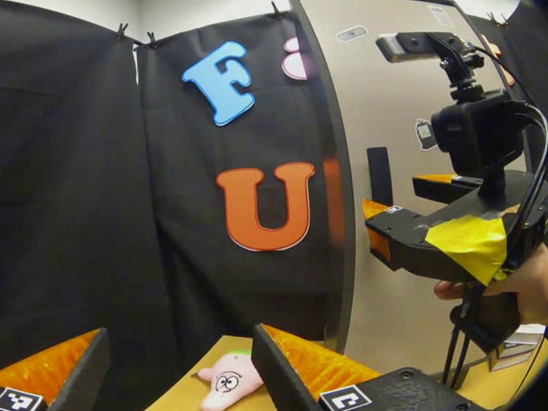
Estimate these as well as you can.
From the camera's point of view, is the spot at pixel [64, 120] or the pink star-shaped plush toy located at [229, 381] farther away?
the spot at pixel [64, 120]
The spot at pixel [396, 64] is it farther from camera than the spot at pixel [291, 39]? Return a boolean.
false
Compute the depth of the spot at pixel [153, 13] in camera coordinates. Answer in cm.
133.7 cm
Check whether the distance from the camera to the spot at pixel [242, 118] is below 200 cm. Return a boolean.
true
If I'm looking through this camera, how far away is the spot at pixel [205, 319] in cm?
95.7 cm
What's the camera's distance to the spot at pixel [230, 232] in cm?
91.4 cm
